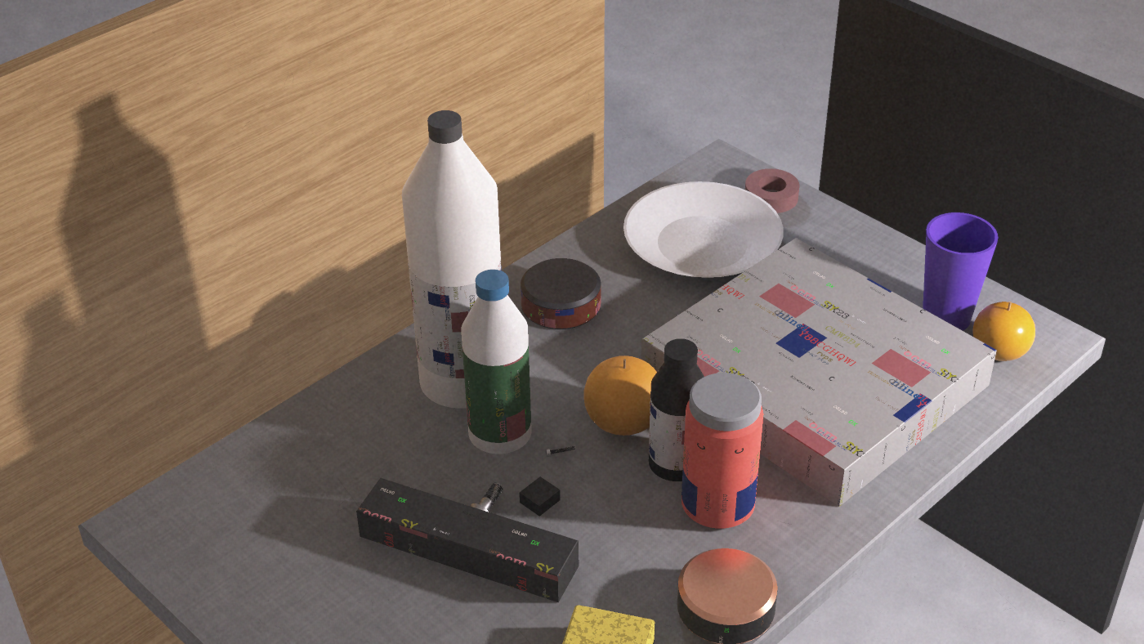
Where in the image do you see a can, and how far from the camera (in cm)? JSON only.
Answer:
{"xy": [560, 293], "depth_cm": 167.1}

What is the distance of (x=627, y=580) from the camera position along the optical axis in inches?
55.86

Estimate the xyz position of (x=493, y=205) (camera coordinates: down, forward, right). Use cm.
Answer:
(-10.7, 146.6, -7.1)

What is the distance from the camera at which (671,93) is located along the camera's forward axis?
3.305 metres

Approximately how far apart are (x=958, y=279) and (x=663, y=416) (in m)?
0.366

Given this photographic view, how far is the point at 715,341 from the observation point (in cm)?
159.0

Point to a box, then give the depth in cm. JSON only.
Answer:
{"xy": [469, 539], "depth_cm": 141.0}

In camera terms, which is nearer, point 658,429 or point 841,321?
point 658,429

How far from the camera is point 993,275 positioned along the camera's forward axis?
2058 millimetres

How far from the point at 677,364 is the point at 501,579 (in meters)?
0.246

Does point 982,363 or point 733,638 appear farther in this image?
point 982,363

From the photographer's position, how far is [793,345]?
5.199 feet

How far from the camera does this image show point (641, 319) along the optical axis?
169.3 centimetres

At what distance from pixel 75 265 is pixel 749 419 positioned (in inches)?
27.52

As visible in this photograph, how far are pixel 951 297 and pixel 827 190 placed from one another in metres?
0.594

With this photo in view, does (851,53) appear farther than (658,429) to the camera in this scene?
Yes

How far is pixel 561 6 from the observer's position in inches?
76.81

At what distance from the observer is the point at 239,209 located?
67.88 inches

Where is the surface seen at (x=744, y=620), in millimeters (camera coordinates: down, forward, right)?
(250, 1342, 144)
